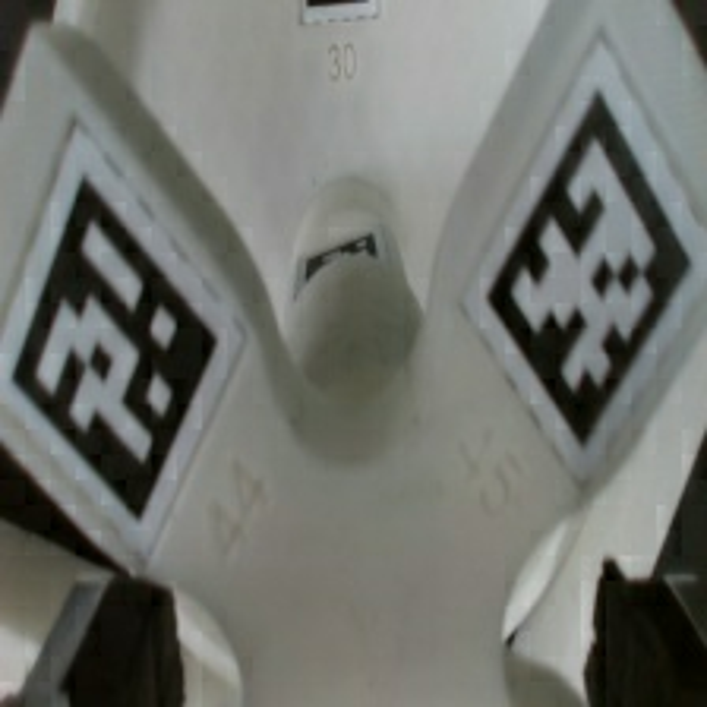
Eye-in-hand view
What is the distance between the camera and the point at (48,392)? 6.8 centimetres
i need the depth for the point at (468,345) 6.9 centimetres
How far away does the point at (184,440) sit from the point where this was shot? 7.1 centimetres
